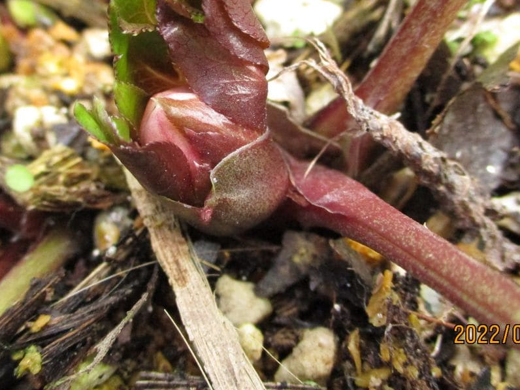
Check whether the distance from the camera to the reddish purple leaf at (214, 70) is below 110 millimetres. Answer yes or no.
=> Yes.
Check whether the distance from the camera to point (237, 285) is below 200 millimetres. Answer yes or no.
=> Yes.
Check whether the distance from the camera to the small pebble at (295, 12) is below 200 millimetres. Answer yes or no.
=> Yes.
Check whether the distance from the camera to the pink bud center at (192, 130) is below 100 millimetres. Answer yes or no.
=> Yes.
